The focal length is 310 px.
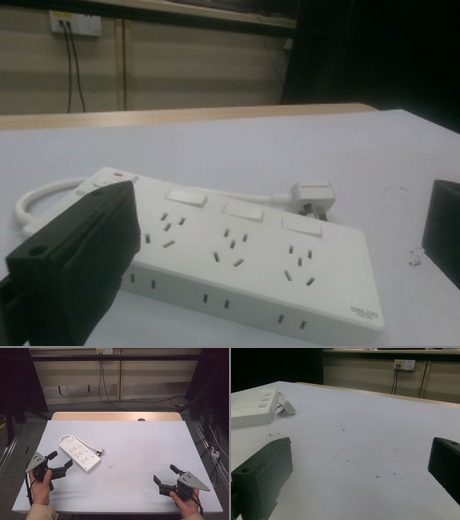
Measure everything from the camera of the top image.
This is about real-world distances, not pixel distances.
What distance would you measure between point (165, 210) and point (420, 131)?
0.517m

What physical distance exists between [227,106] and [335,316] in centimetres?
162.0

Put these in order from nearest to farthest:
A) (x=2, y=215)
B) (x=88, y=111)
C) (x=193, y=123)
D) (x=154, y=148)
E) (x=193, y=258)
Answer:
(x=193, y=258), (x=2, y=215), (x=154, y=148), (x=193, y=123), (x=88, y=111)

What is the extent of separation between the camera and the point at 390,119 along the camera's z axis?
588mm

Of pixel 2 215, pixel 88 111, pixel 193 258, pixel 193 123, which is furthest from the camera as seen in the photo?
pixel 88 111

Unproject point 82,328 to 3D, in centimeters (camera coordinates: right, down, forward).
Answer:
(-3.0, 3.2, 6.6)

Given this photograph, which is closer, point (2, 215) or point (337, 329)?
point (337, 329)

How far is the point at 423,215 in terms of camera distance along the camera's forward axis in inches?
12.08

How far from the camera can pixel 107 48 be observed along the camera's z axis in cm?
129.9

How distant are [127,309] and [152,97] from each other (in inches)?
55.96

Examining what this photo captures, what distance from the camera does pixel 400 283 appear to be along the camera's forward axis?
223mm

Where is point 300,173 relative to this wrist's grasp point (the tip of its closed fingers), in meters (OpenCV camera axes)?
(0.063, -0.007, 0.236)

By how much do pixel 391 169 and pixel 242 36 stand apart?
1.362m

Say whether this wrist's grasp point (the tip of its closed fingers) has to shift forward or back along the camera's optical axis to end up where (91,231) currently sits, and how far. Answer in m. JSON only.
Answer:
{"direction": "back", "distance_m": 0.043}

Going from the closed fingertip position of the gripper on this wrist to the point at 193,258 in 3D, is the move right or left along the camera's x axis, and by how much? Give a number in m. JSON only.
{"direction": "left", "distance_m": 0.039}

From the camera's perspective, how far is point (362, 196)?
0.323 meters

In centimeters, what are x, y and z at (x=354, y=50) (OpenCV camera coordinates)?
(51.9, -50.7, 126.6)

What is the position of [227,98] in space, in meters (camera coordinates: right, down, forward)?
(-0.010, -0.402, 1.700)

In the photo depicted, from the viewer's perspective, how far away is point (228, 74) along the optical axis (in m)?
1.630

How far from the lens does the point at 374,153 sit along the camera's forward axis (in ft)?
1.412

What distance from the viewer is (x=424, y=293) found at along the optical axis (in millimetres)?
217

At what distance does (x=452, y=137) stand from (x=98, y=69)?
1277mm

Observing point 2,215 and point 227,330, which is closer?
point 227,330

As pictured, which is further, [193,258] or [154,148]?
[154,148]

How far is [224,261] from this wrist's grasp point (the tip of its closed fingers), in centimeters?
9.1

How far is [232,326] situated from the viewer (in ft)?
0.587

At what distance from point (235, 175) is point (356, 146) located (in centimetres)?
21.5
